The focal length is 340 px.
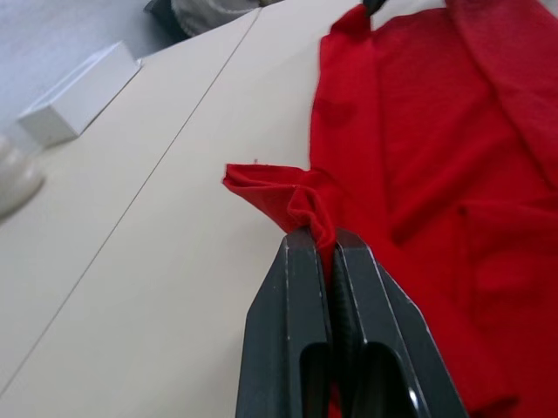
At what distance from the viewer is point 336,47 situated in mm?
321

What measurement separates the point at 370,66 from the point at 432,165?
132 millimetres

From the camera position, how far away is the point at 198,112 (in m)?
0.398

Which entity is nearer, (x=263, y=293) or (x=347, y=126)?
(x=263, y=293)

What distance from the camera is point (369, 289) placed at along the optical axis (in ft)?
0.216

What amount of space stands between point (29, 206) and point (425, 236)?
454 millimetres

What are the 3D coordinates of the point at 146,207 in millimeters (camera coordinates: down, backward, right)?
(-1, -303, -118)

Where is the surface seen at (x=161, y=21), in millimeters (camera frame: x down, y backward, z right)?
(-495, -897, -311)

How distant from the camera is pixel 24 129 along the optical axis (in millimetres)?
545

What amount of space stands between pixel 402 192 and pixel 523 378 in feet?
0.355

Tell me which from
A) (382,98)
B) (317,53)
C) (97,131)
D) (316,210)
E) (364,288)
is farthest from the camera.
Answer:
(97,131)

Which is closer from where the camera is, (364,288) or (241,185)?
(364,288)

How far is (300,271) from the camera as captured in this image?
0.068 meters

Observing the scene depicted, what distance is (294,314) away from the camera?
0.060 m

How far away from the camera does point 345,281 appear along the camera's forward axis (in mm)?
69

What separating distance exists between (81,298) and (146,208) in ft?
0.289

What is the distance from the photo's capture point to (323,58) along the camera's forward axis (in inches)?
12.66

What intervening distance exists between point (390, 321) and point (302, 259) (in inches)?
0.79

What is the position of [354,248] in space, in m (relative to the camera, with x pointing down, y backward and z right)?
(0.009, -0.074, 0.016)

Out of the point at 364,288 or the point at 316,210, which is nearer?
the point at 364,288

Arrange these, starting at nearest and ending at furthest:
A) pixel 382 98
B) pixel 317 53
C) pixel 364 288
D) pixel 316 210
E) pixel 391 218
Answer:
pixel 364 288 → pixel 316 210 → pixel 391 218 → pixel 382 98 → pixel 317 53

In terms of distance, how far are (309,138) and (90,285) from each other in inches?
7.97

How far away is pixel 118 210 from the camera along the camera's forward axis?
12.70 inches
